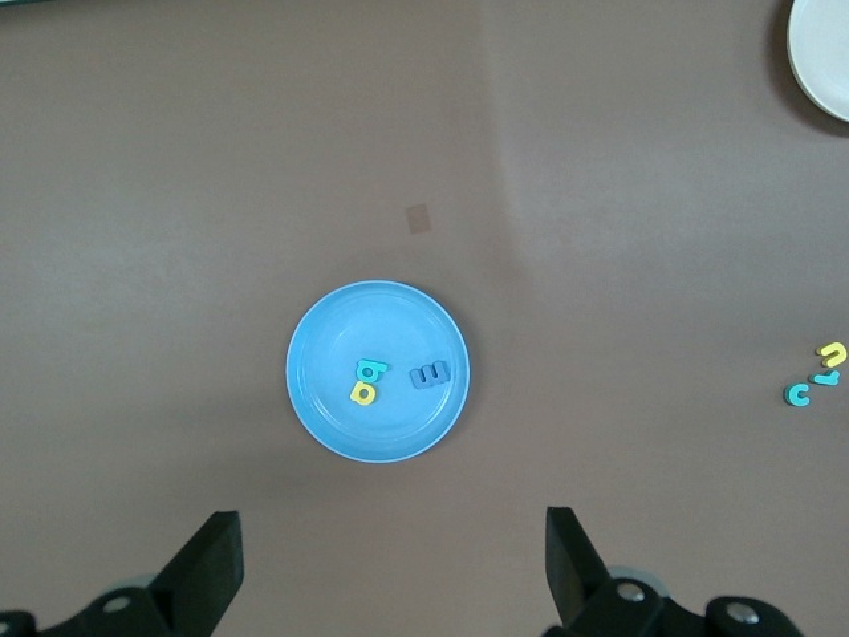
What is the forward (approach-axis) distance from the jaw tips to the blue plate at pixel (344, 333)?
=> 40.6 cm more.
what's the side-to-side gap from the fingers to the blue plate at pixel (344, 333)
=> Looks like 8.3 cm to the left.
